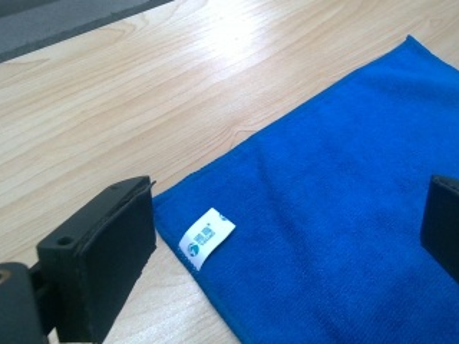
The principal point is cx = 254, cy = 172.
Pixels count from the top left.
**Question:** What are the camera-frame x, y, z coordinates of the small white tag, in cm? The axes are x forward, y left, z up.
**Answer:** (18.9, 2.8, -3.7)

